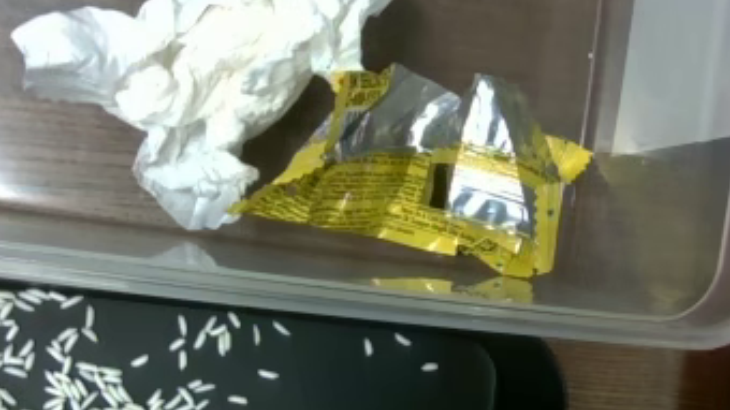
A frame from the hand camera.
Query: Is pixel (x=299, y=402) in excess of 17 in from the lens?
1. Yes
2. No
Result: 2
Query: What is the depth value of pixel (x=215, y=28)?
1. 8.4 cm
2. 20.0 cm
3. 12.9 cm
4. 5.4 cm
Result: 2
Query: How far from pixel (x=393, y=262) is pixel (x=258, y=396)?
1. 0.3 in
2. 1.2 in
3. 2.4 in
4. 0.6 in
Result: 3
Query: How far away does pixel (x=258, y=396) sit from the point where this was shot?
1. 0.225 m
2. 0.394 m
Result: 1
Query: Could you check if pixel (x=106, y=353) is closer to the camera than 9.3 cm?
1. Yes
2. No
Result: 2
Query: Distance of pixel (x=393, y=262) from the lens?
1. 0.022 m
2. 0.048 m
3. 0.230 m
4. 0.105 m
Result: 3
